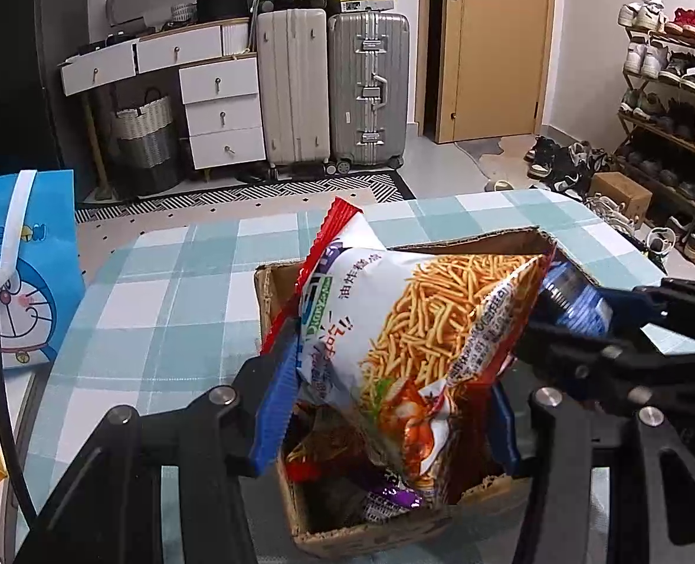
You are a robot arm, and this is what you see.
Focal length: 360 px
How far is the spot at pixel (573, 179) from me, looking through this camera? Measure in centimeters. 158.3 cm
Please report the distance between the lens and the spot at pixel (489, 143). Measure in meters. 2.456 m
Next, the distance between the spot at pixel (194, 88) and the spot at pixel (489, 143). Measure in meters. 2.120 m
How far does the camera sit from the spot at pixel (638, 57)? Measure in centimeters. 121.2 cm
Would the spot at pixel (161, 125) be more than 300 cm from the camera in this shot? nope
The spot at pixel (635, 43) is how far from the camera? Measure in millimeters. 1215 mm
